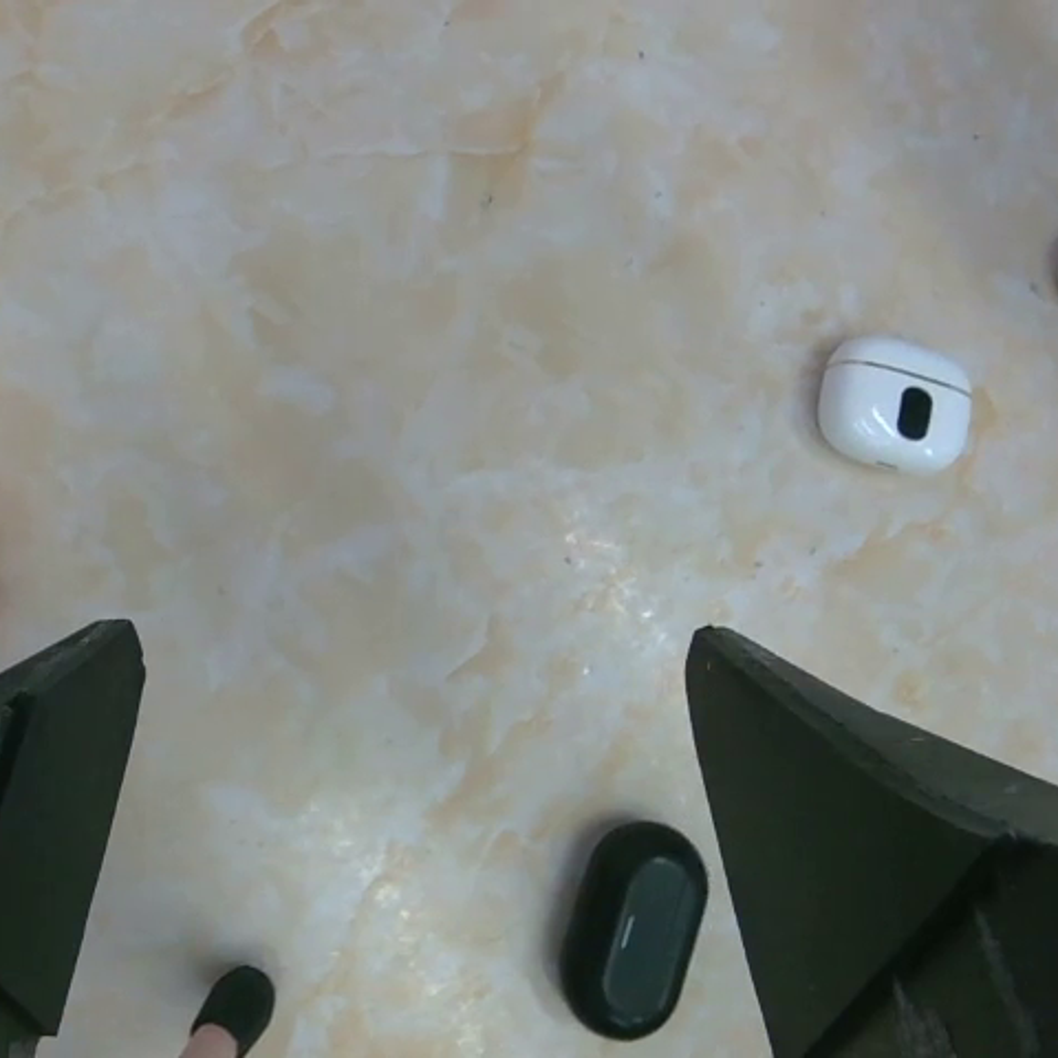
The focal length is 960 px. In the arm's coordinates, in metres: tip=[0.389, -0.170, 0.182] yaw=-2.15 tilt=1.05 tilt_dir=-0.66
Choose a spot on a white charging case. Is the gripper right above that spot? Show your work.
White charging case: pixel (893, 395)
Going straight down, the gripper lands at: (329, 675)
Offset right in the image ~ 0.191 m
Offset up in the image ~ 0.097 m
Image right, in the arm's axes = (cos(yaw), sin(yaw)) = (cos(-2.15), sin(-2.15)) = (-0.547, -0.837)
Image up, in the arm's axes = (-sin(yaw), cos(yaw)) = (0.837, -0.547)
Move = offset right * image right + offset up * image up = 0.191 * (-0.547, -0.837) + 0.097 * (0.837, -0.547) = (-0.023, -0.213) m
Goal = tip + move = (0.389, -0.170) + (-0.023, -0.213) = (0.366, -0.383) m
Length of the move = sqrt((-0.023)**2 + (-0.213)**2) = 0.214 m
Lined up (within 0.02 m)? 0.214 >= 0.02, so no
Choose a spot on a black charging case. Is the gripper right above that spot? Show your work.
Black charging case: pixel (640, 904)
Going straight down, the gripper lands at: (329, 675)
Offset right in the image ~ 0.096 m
Offset up in the image ~ -0.070 m
Image right, in the arm's axes = (cos(yaw), sin(yaw)) = (cos(-2.15), sin(-2.15)) = (-0.547, -0.837)
Image up, in the arm's axes = (-sin(yaw), cos(yaw)) = (0.837, -0.547)
Move = offset right * image right + offset up * image up = 0.096 * (-0.547, -0.837) + (-0.070) * (0.837, -0.547) = (-0.111, -0.042) m
Goal = tip + move = (0.389, -0.170) + (-0.111, -0.042) = (0.278, -0.212) m
Length of the move = sqrt((-0.111)**2 + (-0.042)**2) = 0.119 m
Lined up (within 0.02 m)? 0.119 >= 0.02, so no
